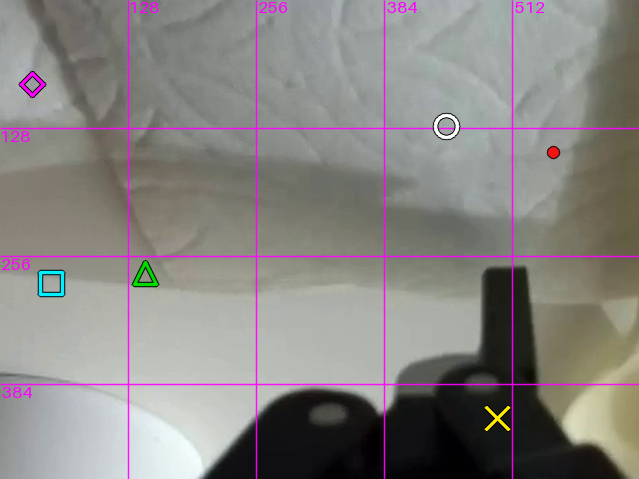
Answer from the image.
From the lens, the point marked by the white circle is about 15 cm away.
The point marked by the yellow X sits 12 cm from the camera.
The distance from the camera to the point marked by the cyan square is 20 cm.
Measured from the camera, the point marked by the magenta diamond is 16 cm away.
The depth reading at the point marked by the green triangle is 19 cm.
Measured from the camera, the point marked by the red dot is 15 cm away.
